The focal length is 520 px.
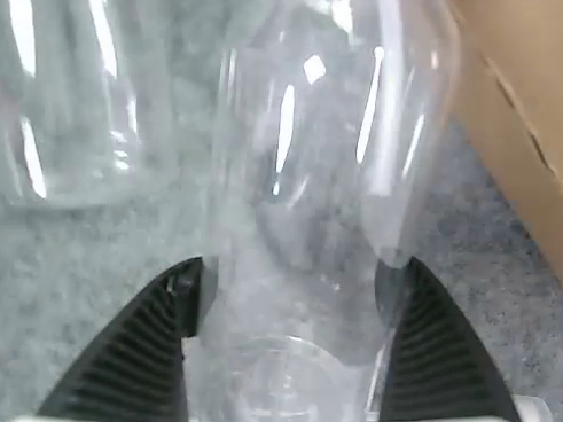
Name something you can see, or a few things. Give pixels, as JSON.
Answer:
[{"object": "clear bottle", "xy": [326, 130]}]

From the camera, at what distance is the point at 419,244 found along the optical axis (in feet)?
0.556

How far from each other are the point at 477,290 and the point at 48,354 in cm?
14.4

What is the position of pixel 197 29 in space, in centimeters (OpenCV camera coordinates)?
(-2.3, -5.0, 14.3)

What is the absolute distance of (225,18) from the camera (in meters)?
0.142

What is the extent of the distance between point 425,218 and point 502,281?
3.6 cm

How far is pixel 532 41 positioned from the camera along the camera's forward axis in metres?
0.156

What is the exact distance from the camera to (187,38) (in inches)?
5.67

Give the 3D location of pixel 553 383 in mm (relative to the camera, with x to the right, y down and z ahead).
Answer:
(99, 63, 187)

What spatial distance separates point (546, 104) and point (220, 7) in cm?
10.7

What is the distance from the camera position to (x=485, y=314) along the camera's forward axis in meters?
0.178

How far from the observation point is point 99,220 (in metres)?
0.161

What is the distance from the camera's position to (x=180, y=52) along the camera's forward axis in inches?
5.72

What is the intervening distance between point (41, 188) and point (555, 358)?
18.1cm

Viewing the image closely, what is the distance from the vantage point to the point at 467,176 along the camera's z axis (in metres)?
0.162
